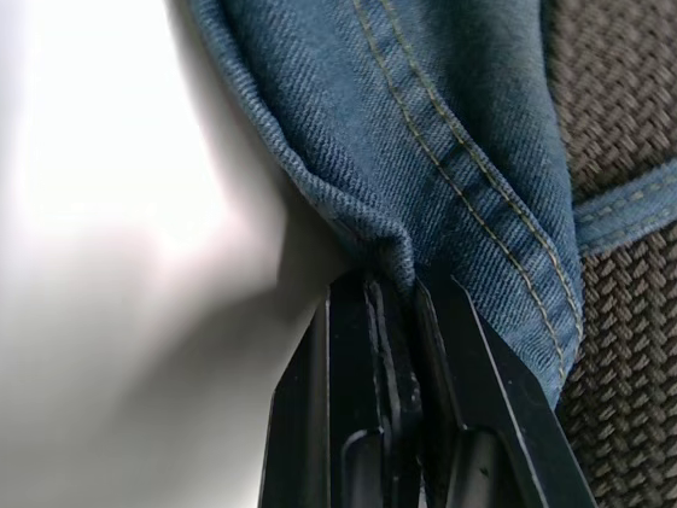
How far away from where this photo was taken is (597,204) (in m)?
0.10

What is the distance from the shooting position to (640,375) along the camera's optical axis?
101 millimetres

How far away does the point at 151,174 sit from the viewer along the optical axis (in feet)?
0.26

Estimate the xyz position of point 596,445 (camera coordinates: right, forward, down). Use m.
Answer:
(0.058, 0.102, 0.043)

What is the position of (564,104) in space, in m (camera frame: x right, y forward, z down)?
(0.051, 0.104, -0.034)

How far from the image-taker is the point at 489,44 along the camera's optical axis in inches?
3.80

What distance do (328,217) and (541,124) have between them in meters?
0.05

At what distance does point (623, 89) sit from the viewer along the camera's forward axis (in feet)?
0.34

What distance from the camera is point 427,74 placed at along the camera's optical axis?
95mm

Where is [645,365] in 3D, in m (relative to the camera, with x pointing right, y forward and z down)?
(0.068, 0.101, 0.025)

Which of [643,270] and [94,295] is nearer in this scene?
[94,295]

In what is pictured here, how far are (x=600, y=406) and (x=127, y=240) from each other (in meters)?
0.10

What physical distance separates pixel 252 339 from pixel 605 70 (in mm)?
97

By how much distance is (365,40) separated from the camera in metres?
0.09

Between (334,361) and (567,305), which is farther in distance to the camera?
(567,305)

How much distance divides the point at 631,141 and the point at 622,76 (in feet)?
0.05

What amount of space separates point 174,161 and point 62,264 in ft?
0.08

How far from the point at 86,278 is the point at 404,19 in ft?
0.25

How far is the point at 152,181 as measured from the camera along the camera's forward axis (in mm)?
80

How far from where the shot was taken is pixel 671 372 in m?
0.10
